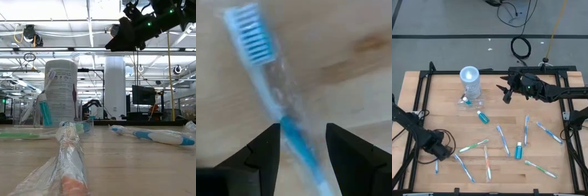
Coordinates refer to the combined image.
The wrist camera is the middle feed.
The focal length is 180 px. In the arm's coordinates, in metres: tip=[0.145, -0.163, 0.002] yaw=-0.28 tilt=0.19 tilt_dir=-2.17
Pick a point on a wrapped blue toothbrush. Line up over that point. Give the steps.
Wrapped blue toothbrush: pixel (272, 91)
Going straight down, the gripper lands at: (302, 113)
Offset right in the picture ≈ -0.020 m
Offset up in the picture ≈ 0.016 m
Picture right, in the arm's axes = (cos(yaw), sin(yaw)) = (cos(-0.28), sin(-0.28)) = (0.961, -0.276)
Picture up, in the arm's axes = (-sin(yaw), cos(yaw)) = (0.276, 0.961)
Move = offset right × picture right + offset up × picture up = -0.020 × (0.961, -0.276) + 0.016 × (0.276, 0.961) = (-0.015, 0.021) m
Goal = tip + move = (0.145, -0.163) + (-0.015, 0.021) = (0.130, -0.142) m
Distance to move = √((-0.015)² + 0.021²) = 0.026 m
Already lined up (within 0.02 m)? 0.026 ≥ 0.02, so no
